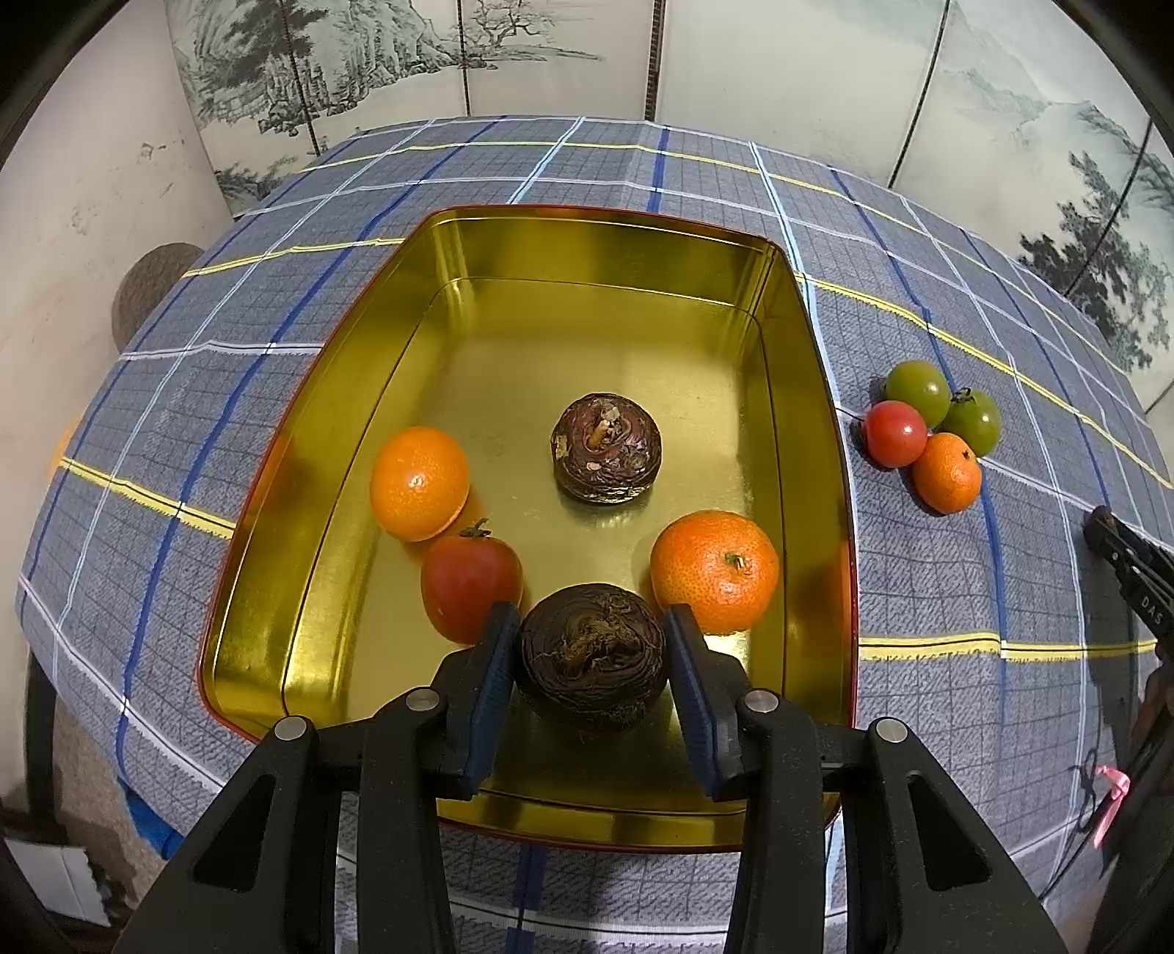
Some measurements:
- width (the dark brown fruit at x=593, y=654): 3 cm
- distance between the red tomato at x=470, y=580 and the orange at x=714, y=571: 7 cm
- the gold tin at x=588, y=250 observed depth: 20 cm
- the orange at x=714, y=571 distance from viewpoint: 12 cm
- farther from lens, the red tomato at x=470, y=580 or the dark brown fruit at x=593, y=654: the red tomato
